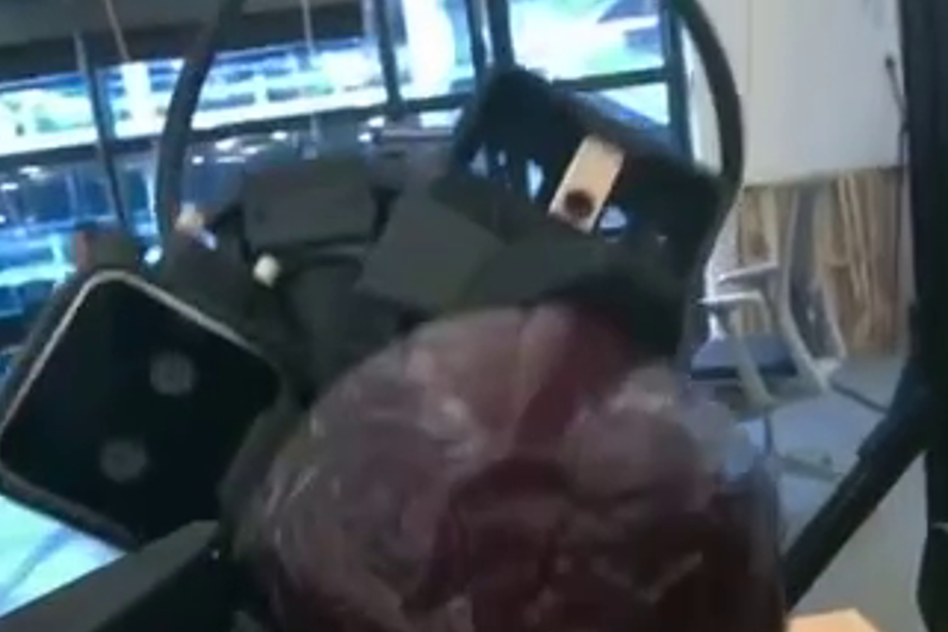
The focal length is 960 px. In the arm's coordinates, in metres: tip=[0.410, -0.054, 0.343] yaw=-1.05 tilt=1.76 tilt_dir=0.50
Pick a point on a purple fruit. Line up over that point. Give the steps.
Purple fruit: pixel (518, 562)
Going straight down, the gripper lands at: (596, 566)
Gap right in the image: about -0.009 m
Gap up in the image: about -0.008 m
Image right, in the arm's axes = (cos(yaw), sin(yaw)) = (cos(-1.05), sin(-1.05)) = (0.498, -0.867)
Image up, in the arm's axes = (-sin(yaw), cos(yaw)) = (0.867, 0.498)
Move = gap right * image right + gap up * image up = -0.009 * (0.498, -0.867) + (-0.008) * (0.867, 0.498) = (-0.011, 0.004) m
New position = tip + move = (0.410, -0.054) + (-0.011, 0.004) = (0.399, -0.050) m
Length of the move = sqrt((-0.011)^2 + 0.004^2) = 0.012 m
Lined up to begin with (within 0.02 m)? 0.012 < 0.02, so yes
